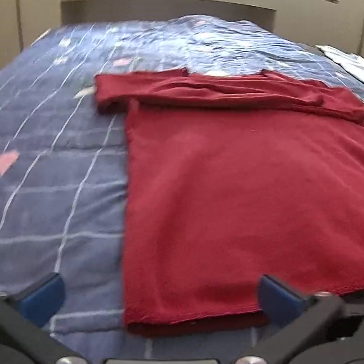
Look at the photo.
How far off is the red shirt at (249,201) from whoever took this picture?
About 28.1 centimetres.
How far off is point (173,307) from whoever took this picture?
About 18.1 centimetres.
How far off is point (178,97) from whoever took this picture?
About 43.6 centimetres.
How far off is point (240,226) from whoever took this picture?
About 25.1 centimetres.
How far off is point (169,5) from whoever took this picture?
About 176.3 centimetres.
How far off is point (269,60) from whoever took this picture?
About 78.2 centimetres.
